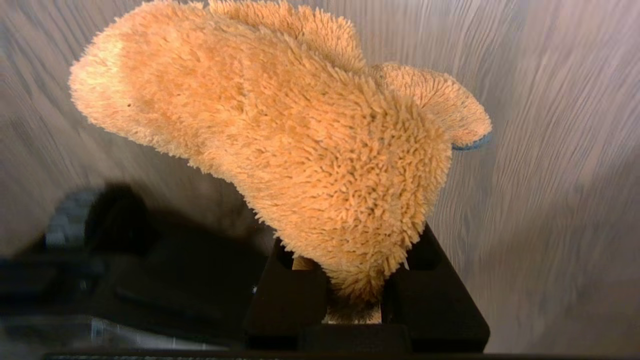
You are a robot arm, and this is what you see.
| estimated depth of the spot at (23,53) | 40 cm |
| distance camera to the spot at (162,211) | 54 cm |
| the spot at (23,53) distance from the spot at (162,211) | 27 cm |
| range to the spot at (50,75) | 41 cm |
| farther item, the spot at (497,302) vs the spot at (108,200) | the spot at (497,302) |
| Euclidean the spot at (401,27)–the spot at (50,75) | 45 cm |
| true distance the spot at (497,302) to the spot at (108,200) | 77 cm |
